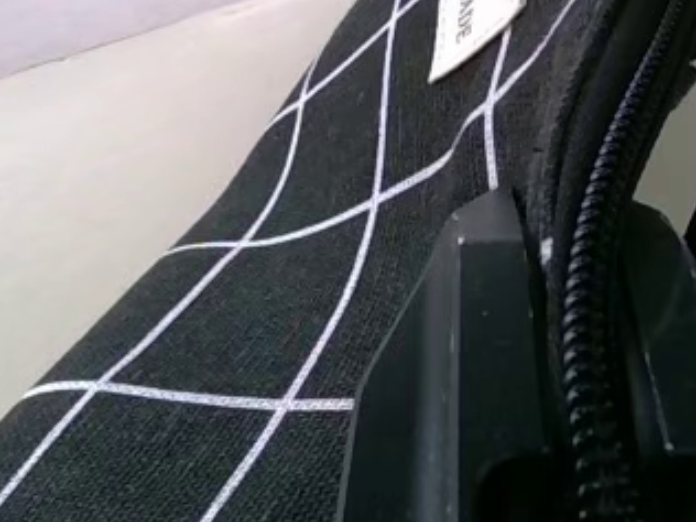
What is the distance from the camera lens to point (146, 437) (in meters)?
0.131

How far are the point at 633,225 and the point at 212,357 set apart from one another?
0.080 meters

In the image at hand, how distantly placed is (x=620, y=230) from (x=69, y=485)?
8.8 centimetres

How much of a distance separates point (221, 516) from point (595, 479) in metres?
0.067

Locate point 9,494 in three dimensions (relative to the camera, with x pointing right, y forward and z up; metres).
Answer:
(-0.045, 0.129, -0.031)

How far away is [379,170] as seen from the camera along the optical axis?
0.494 feet

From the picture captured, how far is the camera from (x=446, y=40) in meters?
0.155

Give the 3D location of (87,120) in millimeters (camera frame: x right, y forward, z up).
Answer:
(-59, 206, 33)

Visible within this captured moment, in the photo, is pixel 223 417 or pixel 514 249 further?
pixel 223 417

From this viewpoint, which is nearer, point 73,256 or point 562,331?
point 562,331

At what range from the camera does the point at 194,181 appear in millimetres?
185

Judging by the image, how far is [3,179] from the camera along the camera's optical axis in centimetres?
18.9

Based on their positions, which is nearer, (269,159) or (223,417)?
(223,417)

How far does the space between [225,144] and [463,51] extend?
68 mm

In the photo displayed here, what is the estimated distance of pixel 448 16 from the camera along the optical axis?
16.0 centimetres

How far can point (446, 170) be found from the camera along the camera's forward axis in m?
0.130

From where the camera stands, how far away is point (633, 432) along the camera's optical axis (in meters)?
0.064

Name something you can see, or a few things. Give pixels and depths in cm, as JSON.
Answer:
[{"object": "pouch", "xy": [390, 155], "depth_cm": 15.1}]
